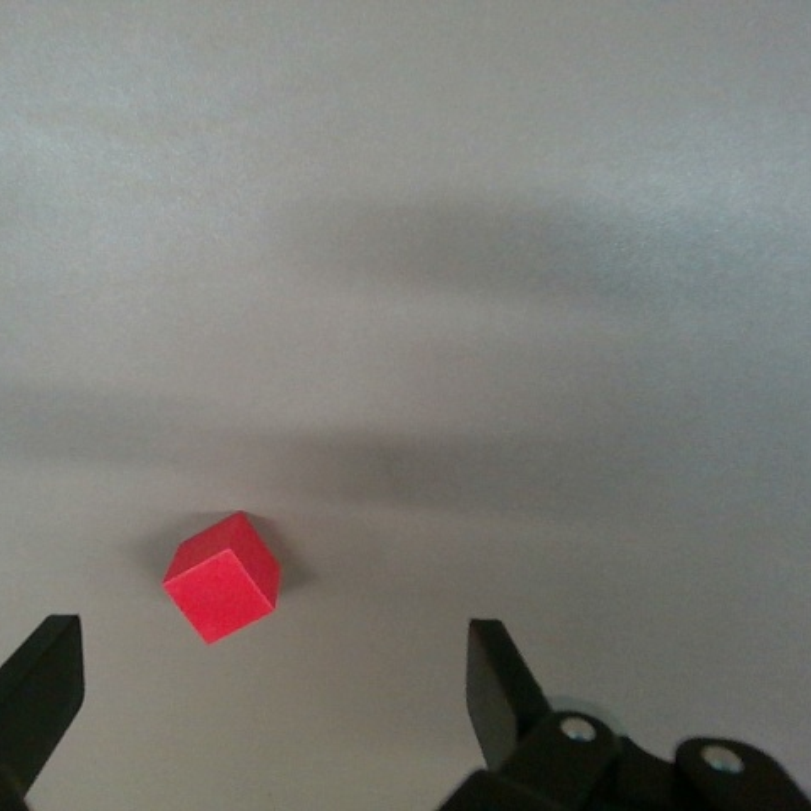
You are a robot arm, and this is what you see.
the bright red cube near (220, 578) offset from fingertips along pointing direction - 9.6 centimetres.
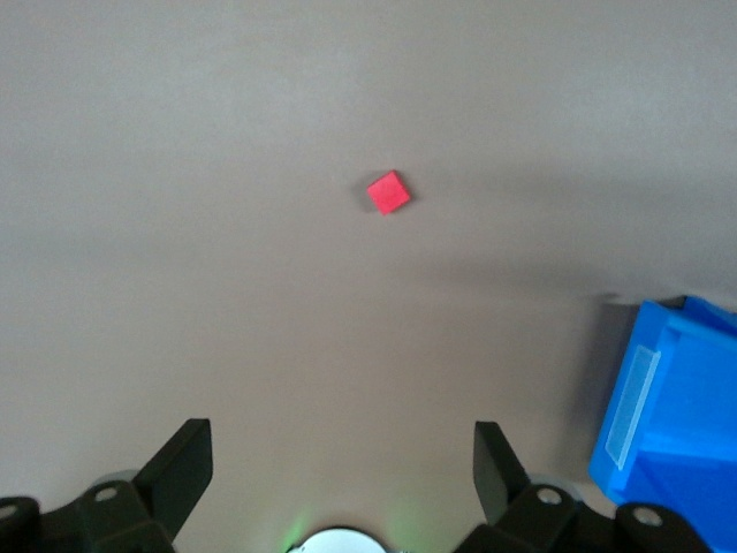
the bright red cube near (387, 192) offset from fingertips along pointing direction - 32.5 centimetres.
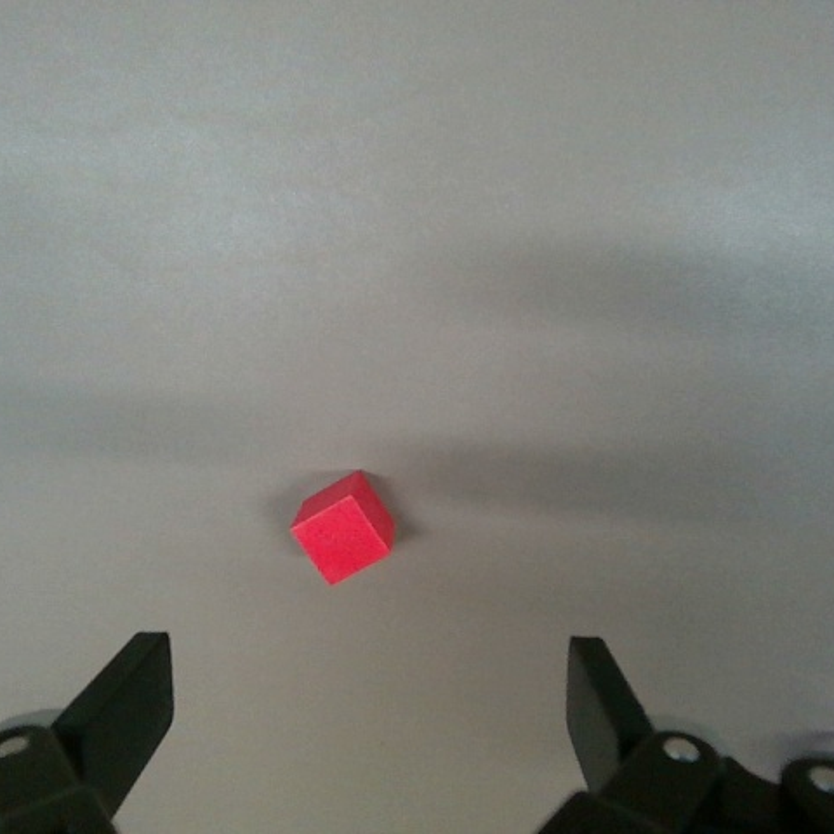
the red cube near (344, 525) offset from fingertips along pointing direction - 14.0 centimetres.
